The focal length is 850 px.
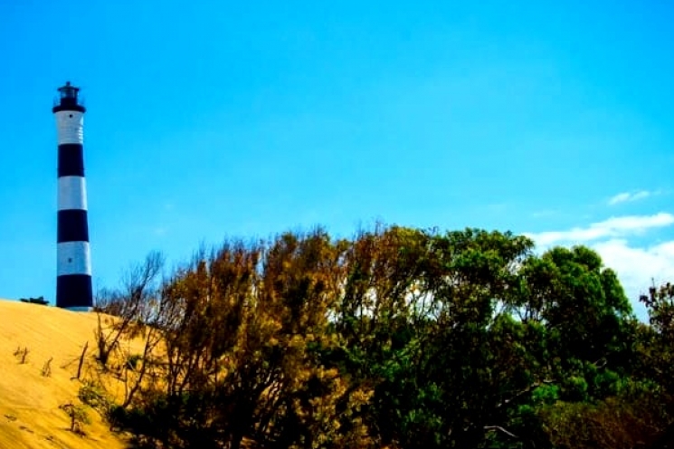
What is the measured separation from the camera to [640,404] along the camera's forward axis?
21.8 metres

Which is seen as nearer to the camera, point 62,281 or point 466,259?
point 466,259

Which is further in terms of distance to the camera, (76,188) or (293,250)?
(76,188)

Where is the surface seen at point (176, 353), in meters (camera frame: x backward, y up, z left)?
(-28.72, -4.35, 5.41)

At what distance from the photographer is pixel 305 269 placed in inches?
1076

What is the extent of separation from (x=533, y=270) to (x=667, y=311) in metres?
7.10

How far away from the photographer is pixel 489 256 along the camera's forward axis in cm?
2758

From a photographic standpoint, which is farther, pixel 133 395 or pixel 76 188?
pixel 76 188

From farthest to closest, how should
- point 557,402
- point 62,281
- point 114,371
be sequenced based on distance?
point 62,281
point 114,371
point 557,402

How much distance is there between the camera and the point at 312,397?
25.9 m

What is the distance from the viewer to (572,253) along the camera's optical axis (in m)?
31.4

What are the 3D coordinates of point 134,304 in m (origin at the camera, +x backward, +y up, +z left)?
(-31.38, -2.96, 7.48)

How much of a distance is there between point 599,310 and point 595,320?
1.17 feet

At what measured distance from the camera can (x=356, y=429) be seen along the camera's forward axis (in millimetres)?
25905

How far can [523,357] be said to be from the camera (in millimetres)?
26621

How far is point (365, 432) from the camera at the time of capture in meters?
26.2

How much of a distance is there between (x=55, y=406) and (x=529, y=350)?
14.4 m

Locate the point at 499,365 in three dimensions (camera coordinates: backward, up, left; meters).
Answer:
(-26.81, -4.40, -5.09)

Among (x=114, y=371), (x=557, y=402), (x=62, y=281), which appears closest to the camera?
(x=557, y=402)

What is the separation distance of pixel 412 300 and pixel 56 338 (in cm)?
1313

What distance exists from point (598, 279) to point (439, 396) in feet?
25.5

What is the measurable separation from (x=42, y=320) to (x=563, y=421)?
66.0 feet

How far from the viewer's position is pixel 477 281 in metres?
27.7
